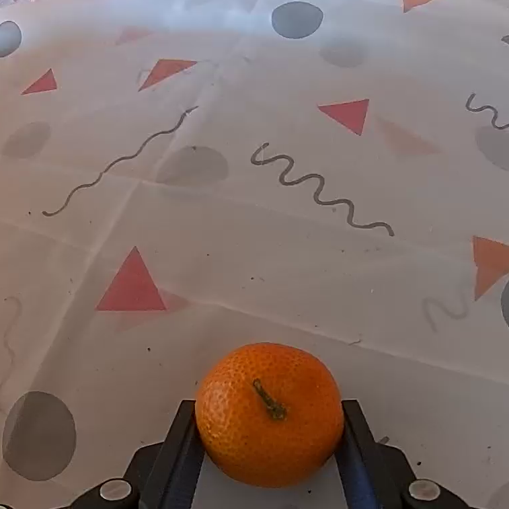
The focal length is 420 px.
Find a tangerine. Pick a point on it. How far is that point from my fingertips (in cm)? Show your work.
Where the fingertips would meet: pixel (271, 415), depth: about 12.9 cm
Tangerine: pixel (267, 407), depth: about 9.4 cm
Forward = object depth - fingertip depth = 9.4 - 12.9 = -3.5 cm
Right of the fingertips: about -0.1 cm
Down from the fingertips: about -1.2 cm
Straight-line distance = sqrt(forward^2 + right^2 + down^2) = sqrt((-3.5)^2 + (-0.1)^2 + (-1.2)^2) = 3.7 cm
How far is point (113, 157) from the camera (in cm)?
17.4
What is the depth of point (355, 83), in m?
0.190
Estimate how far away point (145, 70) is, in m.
0.202
